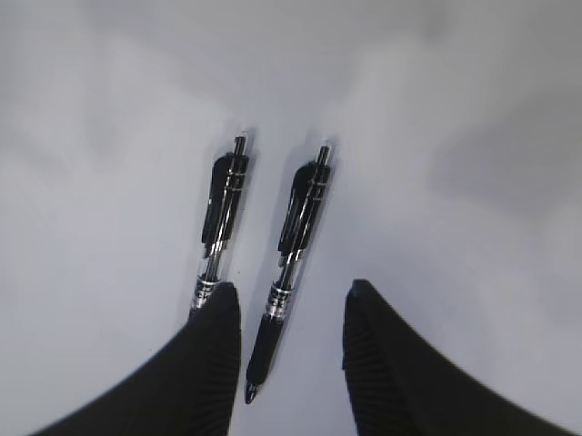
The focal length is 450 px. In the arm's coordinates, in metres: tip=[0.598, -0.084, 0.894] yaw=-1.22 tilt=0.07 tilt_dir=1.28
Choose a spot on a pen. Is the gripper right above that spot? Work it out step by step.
Pen: pixel (310, 181)
Where the gripper would land: (296, 177)
Offset right in the image ~ 0.006 m
Offset up in the image ~ 0.000 m
Image right, in the arm's axes = (cos(yaw), sin(yaw)) = (cos(-1.22), sin(-1.22)) = (0.344, -0.939)
Image up, in the arm's axes = (-sin(yaw), cos(yaw)) = (0.939, 0.344)
Move = offset right * image right + offset up * image up = 0.006 * (0.344, -0.939) + 0.000 * (0.939, 0.344) = (0.002, -0.006) m
Goal = tip + move = (0.598, -0.084) + (0.002, -0.006) = (0.600, -0.090) m
Distance to move = sqrt(0.002**2 + (-0.006)**2) = 0.006 m
Lined up (within 0.02 m)? 0.006 < 0.02, so yes
